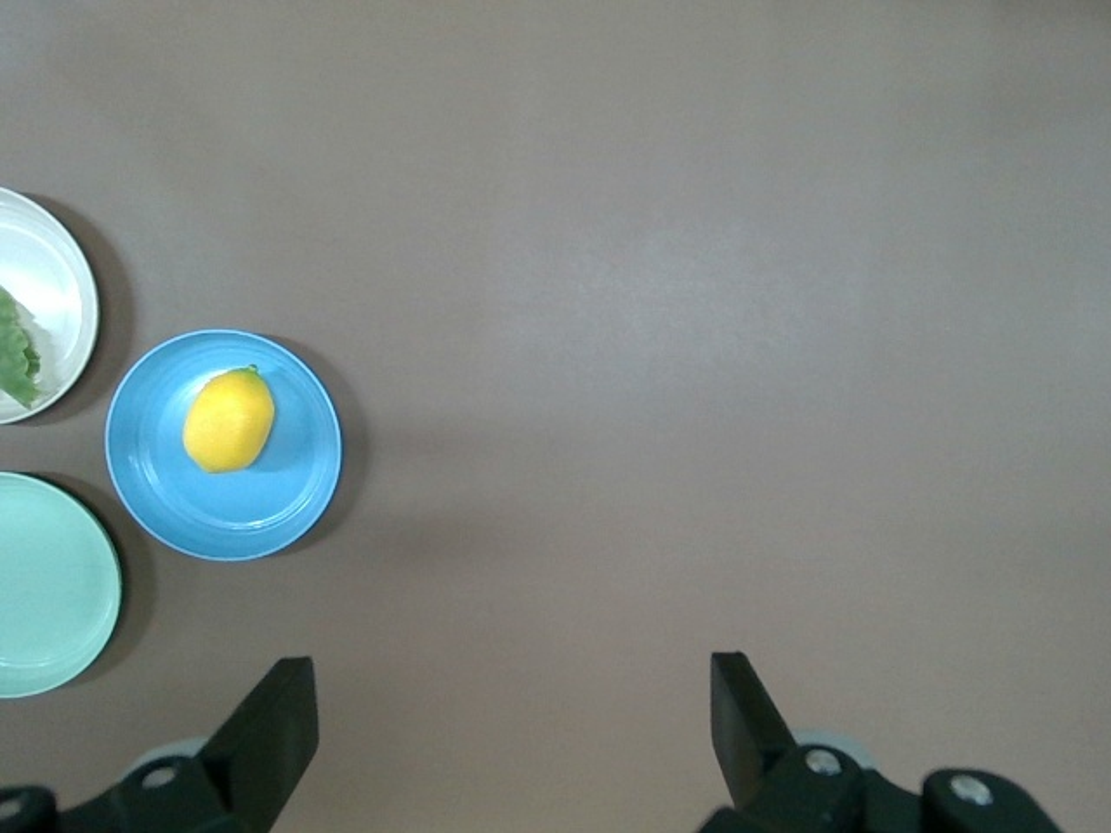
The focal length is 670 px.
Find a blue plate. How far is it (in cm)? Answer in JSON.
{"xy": [236, 516], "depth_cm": 58.6}
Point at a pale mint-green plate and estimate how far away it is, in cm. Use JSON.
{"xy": [59, 568], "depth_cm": 58.3}
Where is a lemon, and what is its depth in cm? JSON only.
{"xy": [230, 417], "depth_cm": 52.8}
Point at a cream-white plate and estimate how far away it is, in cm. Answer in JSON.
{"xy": [44, 268], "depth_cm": 56.0}
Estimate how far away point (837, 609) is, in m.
0.618
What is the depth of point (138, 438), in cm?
57.3
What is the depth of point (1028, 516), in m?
0.614
